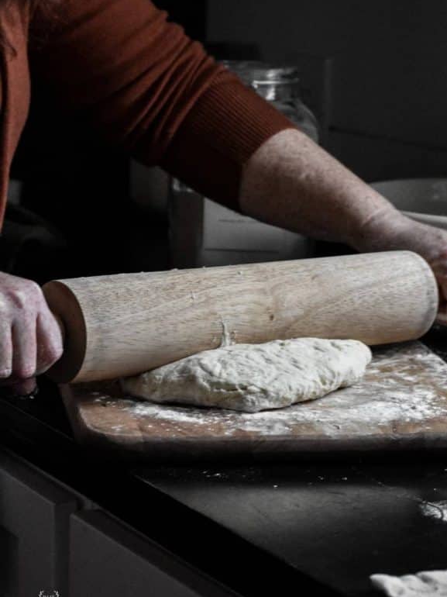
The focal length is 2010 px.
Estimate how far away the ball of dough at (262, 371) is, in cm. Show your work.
Endpoints: (121, 383), (370, 363)
Physical span ≈ 17.4 cm
Span in pixels = sqrt((370 - 121)^2 + (383 - 363)^2) = 250 px
Distance from the camera = focal length * physical span / span in pixels = 2010 * 17.4 / 250 = 139.9 cm
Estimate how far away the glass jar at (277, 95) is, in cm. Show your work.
Endpoints: (224, 60), (317, 141)
Physical span ≈ 11.6 cm
Span in pixels = sqrt((317 - 224)^2 + (141 - 60)^2) = 123 px
Distance from the camera = focal length * physical span / span in pixels = 2010 * 11.6 / 123 = 189.6 cm
